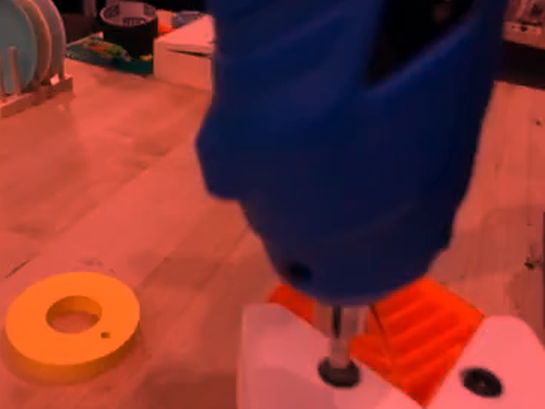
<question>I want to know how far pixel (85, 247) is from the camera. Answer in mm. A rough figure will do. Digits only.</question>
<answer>442</answer>
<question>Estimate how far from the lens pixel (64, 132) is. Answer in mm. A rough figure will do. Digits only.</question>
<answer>613</answer>
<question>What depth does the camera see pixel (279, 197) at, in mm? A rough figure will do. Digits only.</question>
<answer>108</answer>
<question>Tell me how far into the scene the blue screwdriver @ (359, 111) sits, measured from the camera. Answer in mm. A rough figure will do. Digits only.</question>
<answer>94</answer>
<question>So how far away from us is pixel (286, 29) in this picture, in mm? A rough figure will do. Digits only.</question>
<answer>95</answer>
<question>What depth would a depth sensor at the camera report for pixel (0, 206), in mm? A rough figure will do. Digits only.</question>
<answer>477</answer>
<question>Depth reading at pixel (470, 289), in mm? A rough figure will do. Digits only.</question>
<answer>454</answer>
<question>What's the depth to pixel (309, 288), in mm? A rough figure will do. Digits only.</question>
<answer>121</answer>
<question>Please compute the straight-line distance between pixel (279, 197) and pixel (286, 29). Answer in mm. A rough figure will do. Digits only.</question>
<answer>31</answer>
